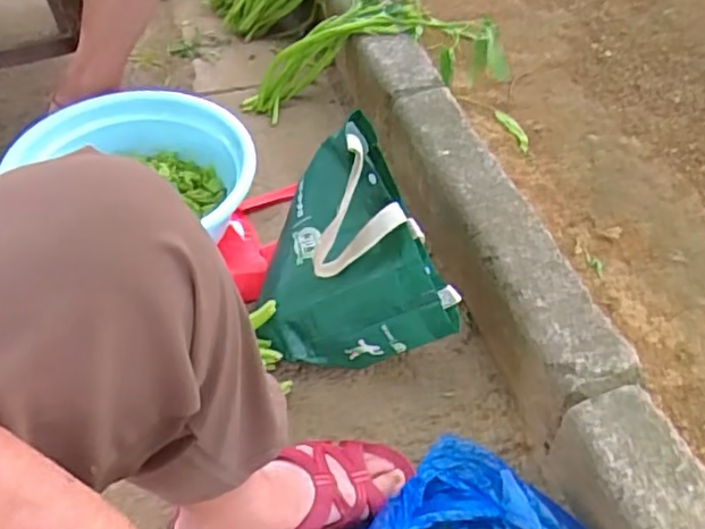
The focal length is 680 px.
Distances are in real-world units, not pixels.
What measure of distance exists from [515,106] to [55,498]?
3.474ft

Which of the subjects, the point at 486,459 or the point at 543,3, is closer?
the point at 486,459

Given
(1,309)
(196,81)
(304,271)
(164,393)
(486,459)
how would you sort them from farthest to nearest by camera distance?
(196,81) → (304,271) → (486,459) → (164,393) → (1,309)

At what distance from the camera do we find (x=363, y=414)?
2.535ft

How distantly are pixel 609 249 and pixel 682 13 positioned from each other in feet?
2.576

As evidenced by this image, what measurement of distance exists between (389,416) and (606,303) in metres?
0.324

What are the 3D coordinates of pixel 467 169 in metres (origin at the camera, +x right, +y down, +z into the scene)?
(0.148, -0.122, 0.869)

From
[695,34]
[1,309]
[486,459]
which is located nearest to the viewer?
[1,309]

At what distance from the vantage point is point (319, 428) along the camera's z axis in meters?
0.756

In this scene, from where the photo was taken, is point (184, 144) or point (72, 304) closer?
point (72, 304)

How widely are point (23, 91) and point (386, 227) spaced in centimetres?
71.5

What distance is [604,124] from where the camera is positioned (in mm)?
1148

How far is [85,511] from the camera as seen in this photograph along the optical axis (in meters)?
0.255

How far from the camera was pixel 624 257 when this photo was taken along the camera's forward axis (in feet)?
3.053

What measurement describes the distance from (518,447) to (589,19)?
98.3 cm

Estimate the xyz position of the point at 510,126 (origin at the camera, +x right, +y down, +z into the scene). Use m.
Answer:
(0.262, -0.229, 1.120)

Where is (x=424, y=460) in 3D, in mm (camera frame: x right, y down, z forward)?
(76, 208, 718)

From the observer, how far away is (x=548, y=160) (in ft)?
3.497

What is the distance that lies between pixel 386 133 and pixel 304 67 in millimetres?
224

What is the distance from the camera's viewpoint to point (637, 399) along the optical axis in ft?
2.118

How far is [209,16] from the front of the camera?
4.434ft

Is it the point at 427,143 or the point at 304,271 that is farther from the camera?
the point at 427,143

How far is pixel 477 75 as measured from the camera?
3.741 ft
